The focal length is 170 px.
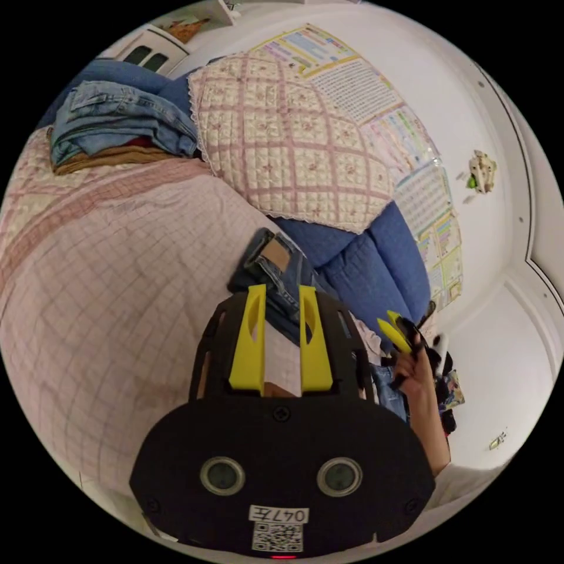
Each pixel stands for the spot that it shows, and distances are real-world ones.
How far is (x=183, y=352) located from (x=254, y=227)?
24.03 inches

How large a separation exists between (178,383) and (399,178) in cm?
210.0

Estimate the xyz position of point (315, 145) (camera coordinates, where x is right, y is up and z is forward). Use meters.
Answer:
(0.161, 0.753, 0.676)

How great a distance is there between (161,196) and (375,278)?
1.314m

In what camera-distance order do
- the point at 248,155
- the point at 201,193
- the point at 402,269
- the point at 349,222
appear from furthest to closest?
the point at 402,269, the point at 349,222, the point at 248,155, the point at 201,193

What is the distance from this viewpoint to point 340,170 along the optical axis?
2.487ft

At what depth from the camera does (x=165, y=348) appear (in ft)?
0.696

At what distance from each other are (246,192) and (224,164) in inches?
7.47

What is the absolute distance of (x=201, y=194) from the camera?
515 mm

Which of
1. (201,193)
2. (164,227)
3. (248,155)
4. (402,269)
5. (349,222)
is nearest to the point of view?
(164,227)

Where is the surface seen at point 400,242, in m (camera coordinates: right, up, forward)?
(0.935, 0.365, 1.109)

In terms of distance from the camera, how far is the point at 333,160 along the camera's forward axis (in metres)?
0.727

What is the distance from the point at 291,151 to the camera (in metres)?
0.667

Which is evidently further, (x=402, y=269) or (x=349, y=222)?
(x=402, y=269)

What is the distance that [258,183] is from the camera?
2.394 feet

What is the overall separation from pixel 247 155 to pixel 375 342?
5.321 ft

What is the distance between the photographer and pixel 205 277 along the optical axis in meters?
0.367

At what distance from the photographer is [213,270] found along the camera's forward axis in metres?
0.398

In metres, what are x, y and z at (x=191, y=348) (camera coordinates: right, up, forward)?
(-0.162, -0.104, 0.248)

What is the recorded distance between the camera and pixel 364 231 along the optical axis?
1062 millimetres

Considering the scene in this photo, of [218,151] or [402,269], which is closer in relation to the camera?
[218,151]

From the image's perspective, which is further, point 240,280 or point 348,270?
point 348,270

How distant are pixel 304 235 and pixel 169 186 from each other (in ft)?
2.371
